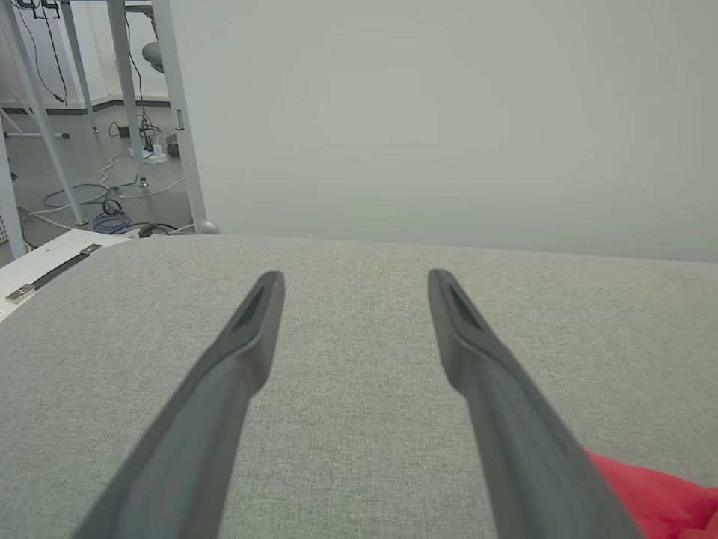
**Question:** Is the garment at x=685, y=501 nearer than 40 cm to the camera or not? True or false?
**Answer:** true

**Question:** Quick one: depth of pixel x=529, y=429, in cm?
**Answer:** About 6.4 cm.

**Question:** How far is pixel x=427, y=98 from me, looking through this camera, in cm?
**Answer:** Maybe 55.5 cm.

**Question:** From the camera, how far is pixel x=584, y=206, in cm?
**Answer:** Maybe 64.2 cm.

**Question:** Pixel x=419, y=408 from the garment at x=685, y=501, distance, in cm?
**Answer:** Estimated: 14.6 cm.

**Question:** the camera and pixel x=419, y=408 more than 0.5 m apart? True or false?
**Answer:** false

